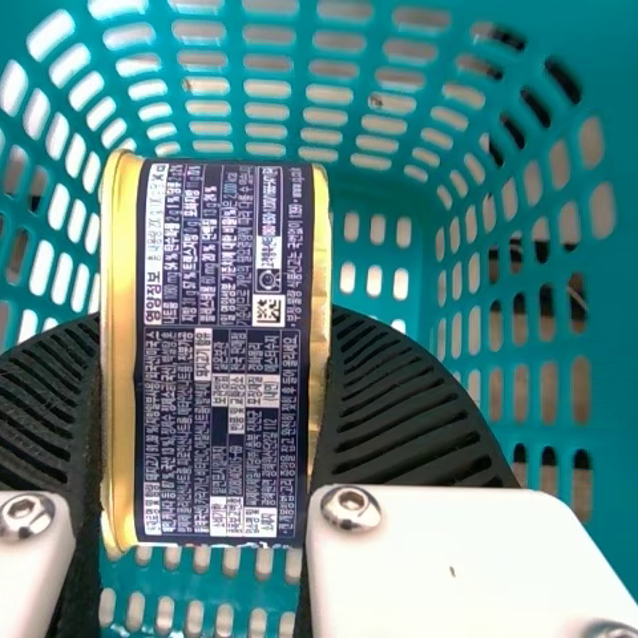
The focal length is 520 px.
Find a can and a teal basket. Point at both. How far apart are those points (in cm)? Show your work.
Can: pixel (215, 266), depth ≈ 10.8 cm
Teal basket: pixel (493, 138), depth ≈ 26.9 cm
Offset in the image plane ≈ 15.6 cm
Depth offset = 26.9 − 10.8 = 16.1 cm
Total distance = √(offset in the image plane² + depth offset²) = √(15.6² + 16.1²) = 22.4 cm
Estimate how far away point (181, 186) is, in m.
0.11
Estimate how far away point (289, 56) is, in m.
0.27
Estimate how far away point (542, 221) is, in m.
0.23
